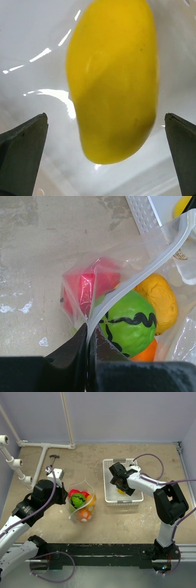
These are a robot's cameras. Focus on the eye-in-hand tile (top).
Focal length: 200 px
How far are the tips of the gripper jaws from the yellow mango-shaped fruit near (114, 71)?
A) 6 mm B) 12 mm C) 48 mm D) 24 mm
C
